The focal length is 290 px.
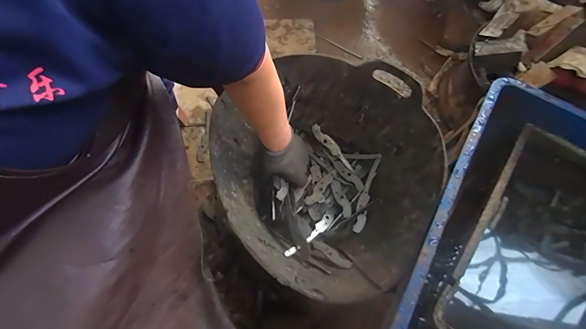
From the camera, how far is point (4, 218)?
0.248 metres

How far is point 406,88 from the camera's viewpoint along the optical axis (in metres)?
0.525

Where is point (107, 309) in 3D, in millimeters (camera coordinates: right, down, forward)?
(-190, 148, 296)

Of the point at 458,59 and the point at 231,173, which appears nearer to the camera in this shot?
the point at 231,173

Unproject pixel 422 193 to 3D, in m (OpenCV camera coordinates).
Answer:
(0.232, 0.052, 0.518)

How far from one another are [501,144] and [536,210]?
0.566ft

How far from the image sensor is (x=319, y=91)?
1.965ft

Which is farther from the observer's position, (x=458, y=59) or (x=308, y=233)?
(x=458, y=59)

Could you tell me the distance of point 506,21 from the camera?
2.625ft

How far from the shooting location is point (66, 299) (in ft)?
0.885

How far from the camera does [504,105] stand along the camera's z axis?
2.003 feet

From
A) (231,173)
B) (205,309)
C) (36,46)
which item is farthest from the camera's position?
(231,173)

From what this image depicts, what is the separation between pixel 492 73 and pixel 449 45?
0.929 feet

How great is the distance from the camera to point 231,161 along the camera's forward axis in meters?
0.548

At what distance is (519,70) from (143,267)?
0.947 m

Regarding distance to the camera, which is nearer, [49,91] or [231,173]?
[49,91]

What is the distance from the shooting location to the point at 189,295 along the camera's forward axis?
400 mm

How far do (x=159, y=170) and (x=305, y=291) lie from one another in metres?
0.265

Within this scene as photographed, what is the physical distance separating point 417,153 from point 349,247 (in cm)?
22.8

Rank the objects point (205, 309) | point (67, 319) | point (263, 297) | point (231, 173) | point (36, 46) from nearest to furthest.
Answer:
point (36, 46) → point (67, 319) → point (205, 309) → point (231, 173) → point (263, 297)

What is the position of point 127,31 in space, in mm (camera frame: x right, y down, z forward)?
(-99, -79, 173)

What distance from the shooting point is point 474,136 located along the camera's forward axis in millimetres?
512

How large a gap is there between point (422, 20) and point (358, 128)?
73.7cm
